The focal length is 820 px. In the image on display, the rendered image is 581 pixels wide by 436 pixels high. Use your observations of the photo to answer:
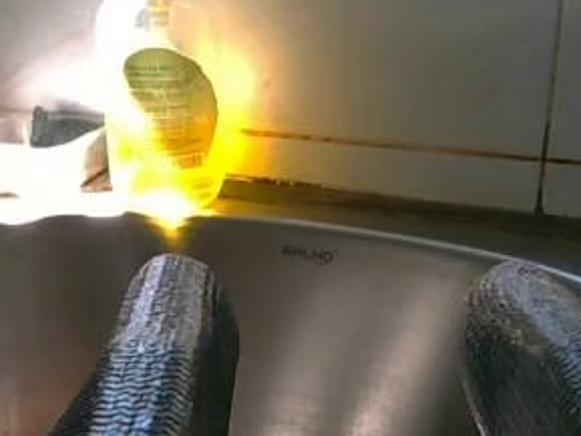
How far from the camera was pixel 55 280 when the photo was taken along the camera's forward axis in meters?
0.490

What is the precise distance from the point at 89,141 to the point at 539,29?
279 millimetres

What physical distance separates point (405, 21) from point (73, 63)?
0.237 m

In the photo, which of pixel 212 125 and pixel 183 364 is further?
pixel 212 125

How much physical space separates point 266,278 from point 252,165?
8.7cm

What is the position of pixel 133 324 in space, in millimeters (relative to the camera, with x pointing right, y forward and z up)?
(-16, 83, -11)

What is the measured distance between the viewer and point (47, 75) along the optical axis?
0.578 m

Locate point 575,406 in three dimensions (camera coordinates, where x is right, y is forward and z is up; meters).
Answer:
(0.025, 0.072, -0.016)

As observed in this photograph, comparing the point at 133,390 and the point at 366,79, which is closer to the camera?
the point at 133,390

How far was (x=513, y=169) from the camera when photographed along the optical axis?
0.471 m

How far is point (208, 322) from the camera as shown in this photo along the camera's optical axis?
0.280 ft

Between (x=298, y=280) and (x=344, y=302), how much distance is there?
0.098 ft

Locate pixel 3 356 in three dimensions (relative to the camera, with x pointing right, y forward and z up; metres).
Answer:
(-0.171, 0.481, -0.082)

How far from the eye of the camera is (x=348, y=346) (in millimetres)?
471

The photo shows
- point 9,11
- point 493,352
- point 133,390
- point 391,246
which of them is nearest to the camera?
point 133,390

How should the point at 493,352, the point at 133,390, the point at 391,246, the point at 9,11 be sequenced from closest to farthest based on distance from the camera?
the point at 133,390
the point at 493,352
the point at 391,246
the point at 9,11

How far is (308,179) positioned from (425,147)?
0.079 m

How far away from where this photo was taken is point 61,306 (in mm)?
493

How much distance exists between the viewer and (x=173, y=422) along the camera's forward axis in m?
0.067

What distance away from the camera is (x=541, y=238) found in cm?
44.6

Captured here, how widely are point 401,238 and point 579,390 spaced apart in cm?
38.1

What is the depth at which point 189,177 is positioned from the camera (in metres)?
0.486

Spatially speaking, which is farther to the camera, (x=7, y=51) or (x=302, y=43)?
(x=7, y=51)
